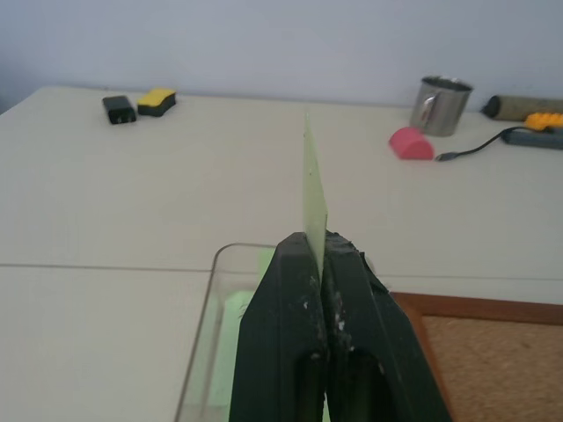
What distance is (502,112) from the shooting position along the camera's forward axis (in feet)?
1.97

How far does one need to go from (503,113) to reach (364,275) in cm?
68.0

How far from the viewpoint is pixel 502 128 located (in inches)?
23.04

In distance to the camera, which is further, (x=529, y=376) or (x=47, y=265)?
(x=47, y=265)

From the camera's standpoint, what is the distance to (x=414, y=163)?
0.45 metres

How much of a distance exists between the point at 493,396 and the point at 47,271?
318mm

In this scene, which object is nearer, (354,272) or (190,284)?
(354,272)

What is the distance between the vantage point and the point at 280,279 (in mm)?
69

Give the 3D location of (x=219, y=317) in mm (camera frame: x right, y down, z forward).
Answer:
(-42, 71, 235)

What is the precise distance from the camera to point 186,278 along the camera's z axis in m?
0.26

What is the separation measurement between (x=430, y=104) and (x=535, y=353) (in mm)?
401

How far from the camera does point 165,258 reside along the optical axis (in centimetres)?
28.0

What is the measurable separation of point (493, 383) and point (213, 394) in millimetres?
168

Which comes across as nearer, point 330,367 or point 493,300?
point 330,367

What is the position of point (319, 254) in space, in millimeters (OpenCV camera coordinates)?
(8, 9, 75)

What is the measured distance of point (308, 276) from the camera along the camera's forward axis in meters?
0.07

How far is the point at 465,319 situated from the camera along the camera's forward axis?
0.24 m

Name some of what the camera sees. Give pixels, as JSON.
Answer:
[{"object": "note", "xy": [315, 193]}]
